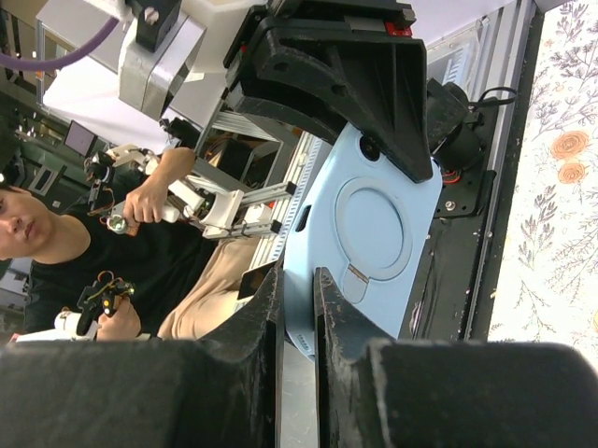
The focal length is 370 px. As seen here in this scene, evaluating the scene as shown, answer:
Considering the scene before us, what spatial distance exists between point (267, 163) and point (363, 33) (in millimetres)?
2599

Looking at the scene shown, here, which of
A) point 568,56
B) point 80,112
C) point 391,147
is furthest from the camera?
point 80,112

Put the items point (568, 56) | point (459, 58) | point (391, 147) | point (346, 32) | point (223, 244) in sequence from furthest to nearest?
point (223, 244) > point (459, 58) > point (568, 56) > point (391, 147) > point (346, 32)

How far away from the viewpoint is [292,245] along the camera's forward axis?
0.531 ft

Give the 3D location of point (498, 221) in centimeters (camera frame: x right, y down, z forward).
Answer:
(25.0, -0.8, 46.3)

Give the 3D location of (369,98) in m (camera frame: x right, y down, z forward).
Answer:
(0.037, -0.071, 0.201)

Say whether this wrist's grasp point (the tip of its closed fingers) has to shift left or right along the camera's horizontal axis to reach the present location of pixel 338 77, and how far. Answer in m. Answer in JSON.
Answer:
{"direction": "right", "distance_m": 0.020}

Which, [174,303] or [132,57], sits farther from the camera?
[174,303]

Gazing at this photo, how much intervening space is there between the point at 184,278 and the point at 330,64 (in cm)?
104.3

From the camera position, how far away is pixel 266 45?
0.17 meters

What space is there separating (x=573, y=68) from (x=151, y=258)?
1.06m

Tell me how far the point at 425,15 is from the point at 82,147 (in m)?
3.06

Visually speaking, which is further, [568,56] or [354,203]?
[568,56]

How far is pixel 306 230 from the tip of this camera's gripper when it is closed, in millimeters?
24

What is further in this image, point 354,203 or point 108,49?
point 108,49

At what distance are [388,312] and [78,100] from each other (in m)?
3.40

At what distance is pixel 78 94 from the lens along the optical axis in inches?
112.09

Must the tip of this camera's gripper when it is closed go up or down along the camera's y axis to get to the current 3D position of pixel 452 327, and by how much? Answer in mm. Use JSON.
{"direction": "down", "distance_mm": 102}

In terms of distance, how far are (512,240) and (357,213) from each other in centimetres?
33.2

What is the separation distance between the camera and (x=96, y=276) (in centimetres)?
101.4

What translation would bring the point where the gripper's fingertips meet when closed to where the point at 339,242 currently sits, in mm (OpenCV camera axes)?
(19, -13, 25)

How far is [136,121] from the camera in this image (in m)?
3.07

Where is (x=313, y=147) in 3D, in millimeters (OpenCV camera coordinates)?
(28, -211, 955)

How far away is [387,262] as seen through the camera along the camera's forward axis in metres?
0.20

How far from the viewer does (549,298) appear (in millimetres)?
378

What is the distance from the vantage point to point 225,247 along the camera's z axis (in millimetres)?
1231

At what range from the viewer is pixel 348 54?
0.633 ft
